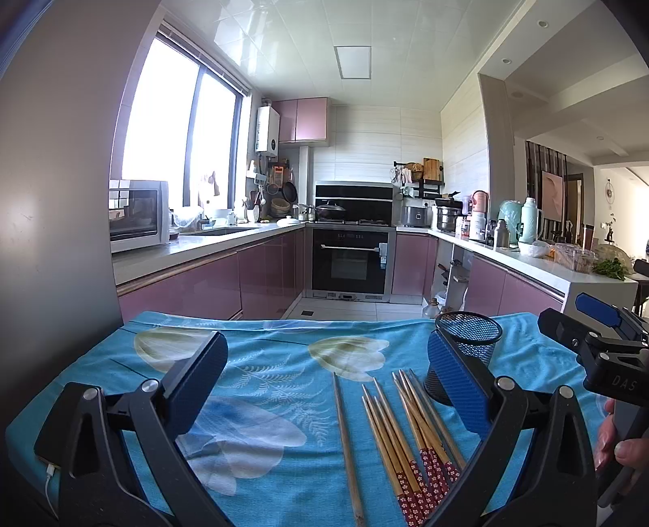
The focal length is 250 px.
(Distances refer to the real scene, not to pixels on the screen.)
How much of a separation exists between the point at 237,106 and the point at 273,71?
1.809 ft

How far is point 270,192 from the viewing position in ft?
9.28

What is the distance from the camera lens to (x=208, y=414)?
22.5 cm

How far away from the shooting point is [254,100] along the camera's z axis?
2223 mm

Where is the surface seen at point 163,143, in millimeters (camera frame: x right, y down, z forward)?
(-1113, -801, 1284)

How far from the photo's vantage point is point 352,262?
256.4 cm

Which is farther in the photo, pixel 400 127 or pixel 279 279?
pixel 400 127

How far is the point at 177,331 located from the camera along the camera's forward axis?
39.6 centimetres

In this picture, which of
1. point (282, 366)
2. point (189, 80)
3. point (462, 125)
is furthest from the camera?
point (462, 125)

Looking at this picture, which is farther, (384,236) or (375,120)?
(375,120)

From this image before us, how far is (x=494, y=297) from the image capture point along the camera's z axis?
1.00m

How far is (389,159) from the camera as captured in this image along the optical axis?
282.2 centimetres

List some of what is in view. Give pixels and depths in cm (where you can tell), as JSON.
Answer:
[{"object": "blue floral tablecloth", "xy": [264, 389], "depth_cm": 28.4}, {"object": "tiled kitchen floor", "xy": [344, 307], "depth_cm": 247.5}, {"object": "oven", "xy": [351, 264], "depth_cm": 257.2}, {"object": "grey fridge wall", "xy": [52, 203]}]

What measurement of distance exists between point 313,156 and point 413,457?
317.6 cm

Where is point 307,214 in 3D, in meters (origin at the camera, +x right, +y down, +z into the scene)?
(-0.230, -0.552, 2.894)

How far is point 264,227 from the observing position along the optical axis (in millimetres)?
1930

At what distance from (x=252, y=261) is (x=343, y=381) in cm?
117.1

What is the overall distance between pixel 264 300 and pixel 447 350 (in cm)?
158.4
